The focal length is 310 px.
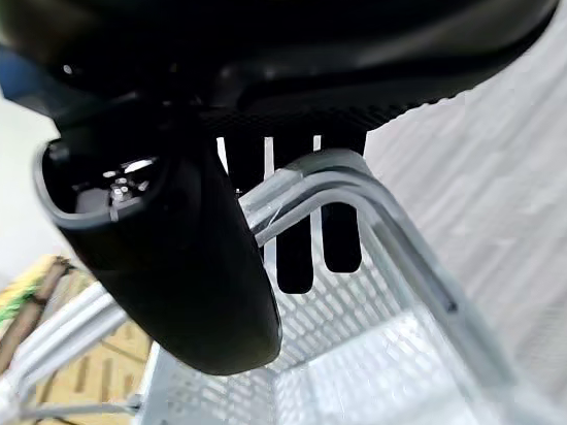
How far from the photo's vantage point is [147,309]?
0.209 feet

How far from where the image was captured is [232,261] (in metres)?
0.064

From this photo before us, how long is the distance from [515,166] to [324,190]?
3.484 feet

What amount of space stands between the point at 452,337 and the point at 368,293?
0.231 metres

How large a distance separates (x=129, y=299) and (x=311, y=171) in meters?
0.062

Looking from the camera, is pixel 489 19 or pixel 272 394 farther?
pixel 272 394

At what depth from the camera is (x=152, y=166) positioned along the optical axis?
0.182ft

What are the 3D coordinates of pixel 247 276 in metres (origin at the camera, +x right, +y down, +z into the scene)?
(-0.008, 0.014, 0.068)

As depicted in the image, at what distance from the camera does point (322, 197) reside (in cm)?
9.9

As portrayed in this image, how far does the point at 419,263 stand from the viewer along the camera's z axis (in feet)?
0.398

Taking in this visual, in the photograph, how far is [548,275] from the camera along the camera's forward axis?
676mm

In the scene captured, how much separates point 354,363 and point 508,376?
23.5 centimetres

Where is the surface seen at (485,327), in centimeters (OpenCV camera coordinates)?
(8.9, 5.1, 13.9)

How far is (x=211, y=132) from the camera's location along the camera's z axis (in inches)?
2.71

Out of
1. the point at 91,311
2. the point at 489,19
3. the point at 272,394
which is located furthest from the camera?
the point at 272,394

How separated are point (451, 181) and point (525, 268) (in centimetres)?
41.2

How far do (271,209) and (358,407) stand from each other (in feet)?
1.061

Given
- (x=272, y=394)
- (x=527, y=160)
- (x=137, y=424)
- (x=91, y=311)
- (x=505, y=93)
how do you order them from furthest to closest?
(x=505, y=93) > (x=527, y=160) > (x=272, y=394) > (x=137, y=424) > (x=91, y=311)

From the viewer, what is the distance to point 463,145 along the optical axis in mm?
1133

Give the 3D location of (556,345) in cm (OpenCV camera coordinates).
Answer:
(50.6, 24.7, 58.5)

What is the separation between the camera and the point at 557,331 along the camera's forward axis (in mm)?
598

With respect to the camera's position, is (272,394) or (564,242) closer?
(272,394)

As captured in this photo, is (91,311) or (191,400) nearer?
(91,311)
